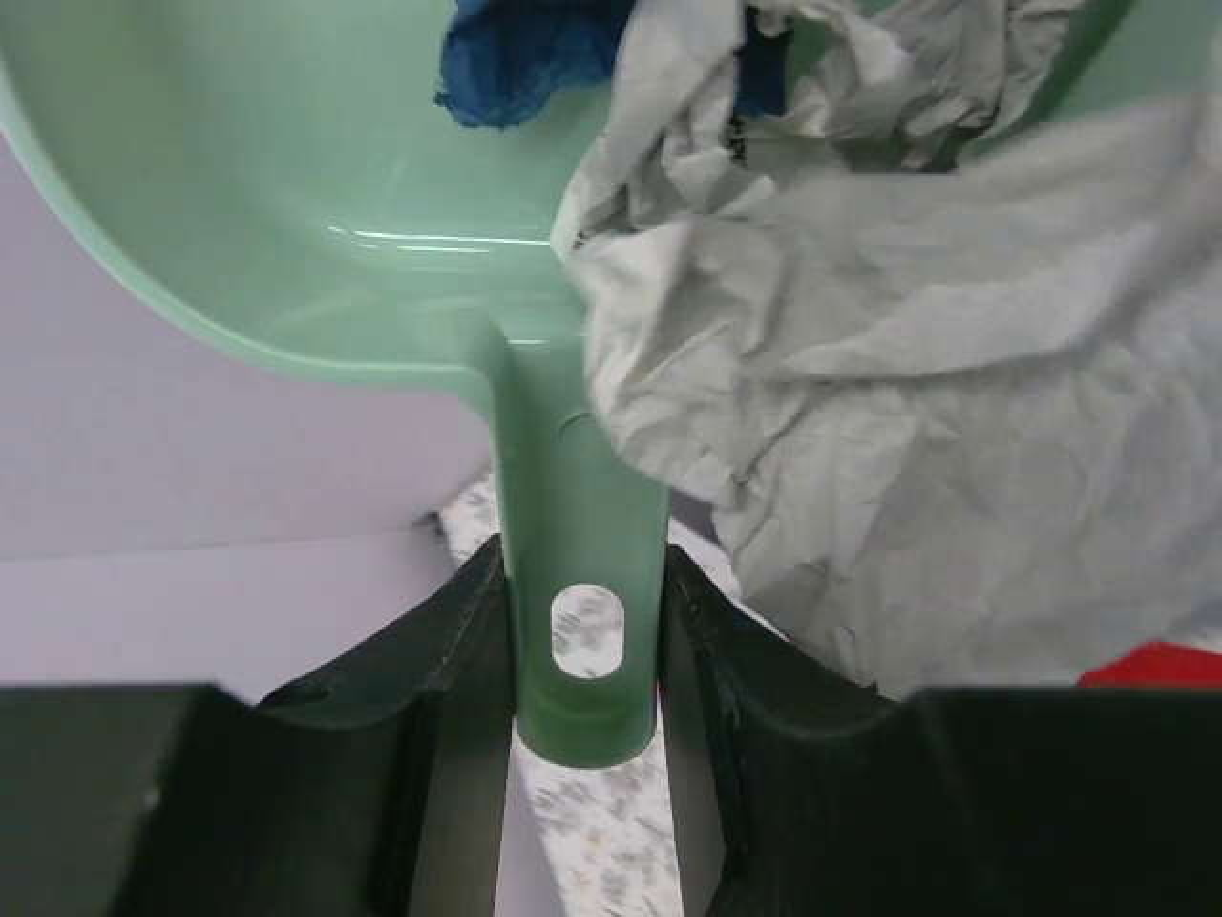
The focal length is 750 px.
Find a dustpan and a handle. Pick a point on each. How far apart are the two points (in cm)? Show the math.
Dustpan: at (256, 161), depth ~ 11.4 cm
Handle: at (583, 520), depth ~ 11.6 cm
Difference in the image plane ~ 7.5 cm
Depth difference = 11.6 - 11.4 = 0.2 cm
Straight-line distance = sqrt(difference in the image plane**2 + depth difference**2) = sqrt(7.5**2 + 0.2**2) = 7.5 cm
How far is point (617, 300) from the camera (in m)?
0.11
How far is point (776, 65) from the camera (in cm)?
9.9
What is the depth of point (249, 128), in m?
0.11
